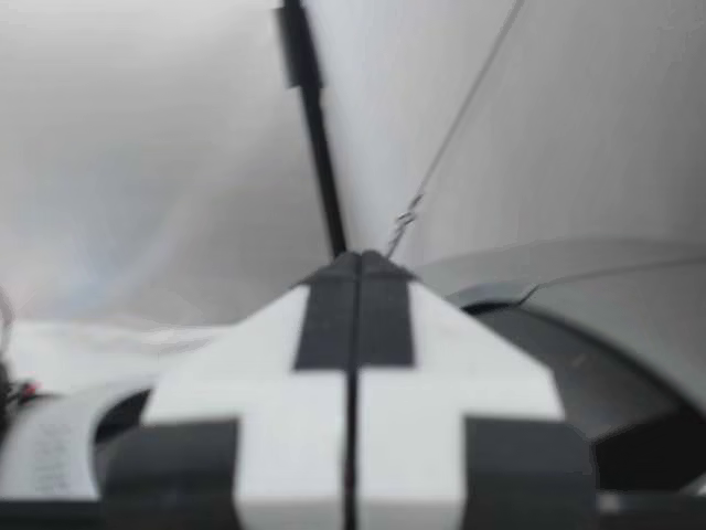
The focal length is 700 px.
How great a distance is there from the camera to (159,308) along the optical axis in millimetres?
902

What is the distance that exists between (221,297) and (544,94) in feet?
1.789

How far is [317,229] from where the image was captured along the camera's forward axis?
2.691 feet

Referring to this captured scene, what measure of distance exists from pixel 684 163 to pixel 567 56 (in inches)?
3.81

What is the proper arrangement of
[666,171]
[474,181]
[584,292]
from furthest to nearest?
[474,181] → [666,171] → [584,292]

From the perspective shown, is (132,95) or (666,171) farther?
(132,95)

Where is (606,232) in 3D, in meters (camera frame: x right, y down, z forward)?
(0.158, -0.026, 0.433)

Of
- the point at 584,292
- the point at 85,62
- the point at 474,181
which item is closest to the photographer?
the point at 584,292

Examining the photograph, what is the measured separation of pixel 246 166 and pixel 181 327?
0.816ft

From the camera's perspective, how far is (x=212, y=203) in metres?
0.819

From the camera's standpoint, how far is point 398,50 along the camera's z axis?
57.9cm

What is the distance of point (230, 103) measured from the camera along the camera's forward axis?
754mm

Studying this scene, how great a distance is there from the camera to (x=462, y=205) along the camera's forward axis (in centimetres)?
57.7

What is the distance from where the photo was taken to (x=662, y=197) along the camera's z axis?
1.266 feet

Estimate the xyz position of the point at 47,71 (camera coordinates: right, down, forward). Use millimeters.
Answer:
(-324, -220, 754)

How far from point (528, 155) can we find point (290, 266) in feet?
1.402

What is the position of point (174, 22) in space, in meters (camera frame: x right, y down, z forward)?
(-0.179, -0.259, 0.718)

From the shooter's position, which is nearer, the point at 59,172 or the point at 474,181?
the point at 474,181

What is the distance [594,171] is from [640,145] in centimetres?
4.2

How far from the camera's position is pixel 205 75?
2.432 feet

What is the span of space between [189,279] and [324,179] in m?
0.239

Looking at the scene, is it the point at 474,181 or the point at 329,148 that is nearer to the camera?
the point at 474,181

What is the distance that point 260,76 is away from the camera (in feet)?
2.414
